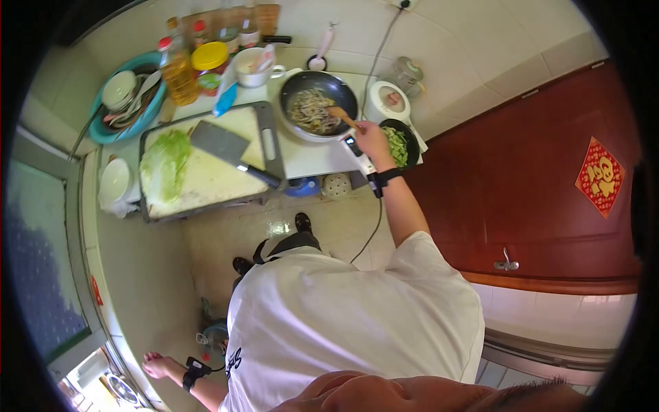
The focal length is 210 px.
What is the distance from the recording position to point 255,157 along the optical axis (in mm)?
519

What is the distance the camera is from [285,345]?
23.0 cm

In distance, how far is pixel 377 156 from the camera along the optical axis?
502 mm

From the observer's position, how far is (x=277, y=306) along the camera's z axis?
0.989ft

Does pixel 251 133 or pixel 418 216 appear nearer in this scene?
pixel 418 216

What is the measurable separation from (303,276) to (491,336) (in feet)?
3.269

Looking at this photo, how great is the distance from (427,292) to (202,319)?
132.6 cm

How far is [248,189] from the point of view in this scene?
0.506 m

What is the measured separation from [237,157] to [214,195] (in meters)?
0.119

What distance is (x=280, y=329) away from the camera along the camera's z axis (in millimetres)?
258

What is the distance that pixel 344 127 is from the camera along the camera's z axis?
0.721 meters

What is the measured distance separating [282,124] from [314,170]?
0.226 m

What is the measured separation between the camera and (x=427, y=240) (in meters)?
0.393

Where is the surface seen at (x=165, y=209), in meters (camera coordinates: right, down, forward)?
(-0.407, -0.002, 0.423)

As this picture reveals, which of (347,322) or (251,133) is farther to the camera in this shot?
(251,133)

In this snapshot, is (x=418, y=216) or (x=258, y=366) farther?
(x=418, y=216)

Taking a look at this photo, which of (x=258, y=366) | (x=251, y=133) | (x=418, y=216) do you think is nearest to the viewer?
(x=258, y=366)

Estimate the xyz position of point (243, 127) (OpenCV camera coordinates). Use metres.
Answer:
(-0.229, -0.228, 0.518)

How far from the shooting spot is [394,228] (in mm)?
471

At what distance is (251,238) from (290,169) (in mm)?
696

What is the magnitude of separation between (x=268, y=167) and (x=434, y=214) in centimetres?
96.0

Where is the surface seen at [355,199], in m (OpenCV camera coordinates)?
(0.211, -0.075, 1.493)

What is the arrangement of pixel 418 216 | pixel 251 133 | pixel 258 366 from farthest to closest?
pixel 251 133, pixel 418 216, pixel 258 366
